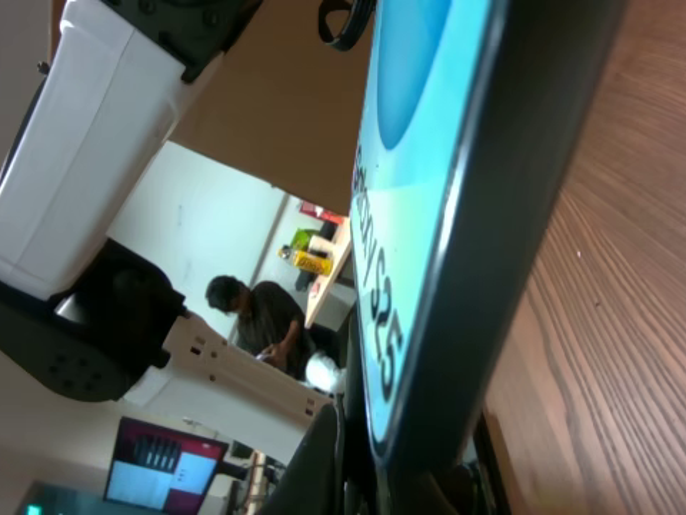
Prompt: How far back from the lens is the surface at [289, 359]?
Response: approx. 218.9 cm

Prompt: Is distance camera to the surface at [266, 215] smaller than 500 cm?
Response: yes

Prompt: Estimate, in the real 3D scene, the distance from the surface at [405, 479] to the surface at [289, 359].
Response: approx. 218.9 cm

Prompt: Please tell me the depth of the surface at [626, 439] as seen from the camera.
Response: approx. 33.5 cm

